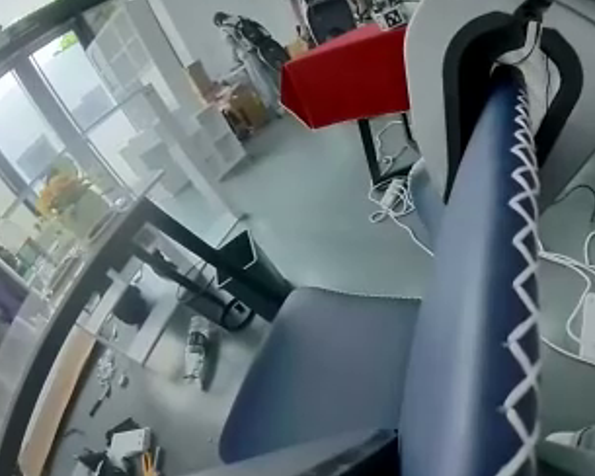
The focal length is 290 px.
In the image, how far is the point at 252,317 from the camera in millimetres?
1406

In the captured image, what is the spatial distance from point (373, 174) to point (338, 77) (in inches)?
22.18

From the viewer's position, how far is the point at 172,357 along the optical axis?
155.0cm

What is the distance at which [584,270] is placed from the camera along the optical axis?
2.152 feet

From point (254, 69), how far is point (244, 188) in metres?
2.13

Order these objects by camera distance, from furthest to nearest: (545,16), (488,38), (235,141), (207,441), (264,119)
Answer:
(264,119) > (235,141) > (207,441) > (488,38) > (545,16)

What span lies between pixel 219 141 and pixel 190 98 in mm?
586

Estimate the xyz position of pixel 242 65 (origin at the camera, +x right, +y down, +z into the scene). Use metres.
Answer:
(-0.874, -2.329, 4.105)

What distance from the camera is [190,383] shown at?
1.35m

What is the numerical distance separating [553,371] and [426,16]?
2.949 ft

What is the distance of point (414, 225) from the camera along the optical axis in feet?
4.08

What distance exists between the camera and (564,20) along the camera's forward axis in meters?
0.07

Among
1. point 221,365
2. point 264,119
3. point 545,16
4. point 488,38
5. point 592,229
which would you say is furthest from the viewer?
point 264,119

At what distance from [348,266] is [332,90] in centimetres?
73.2

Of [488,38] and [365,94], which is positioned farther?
[365,94]

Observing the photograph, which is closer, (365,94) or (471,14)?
(471,14)

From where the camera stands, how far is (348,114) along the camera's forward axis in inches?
46.92

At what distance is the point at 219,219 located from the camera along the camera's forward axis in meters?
2.37

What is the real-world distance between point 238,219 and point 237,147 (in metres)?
1.36

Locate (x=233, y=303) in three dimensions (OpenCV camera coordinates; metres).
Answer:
(-0.323, 0.310, 1.517)

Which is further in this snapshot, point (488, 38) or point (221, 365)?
point (221, 365)

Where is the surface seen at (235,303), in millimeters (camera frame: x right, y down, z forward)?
(-313, 310, 1513)

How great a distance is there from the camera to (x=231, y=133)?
3.23 metres
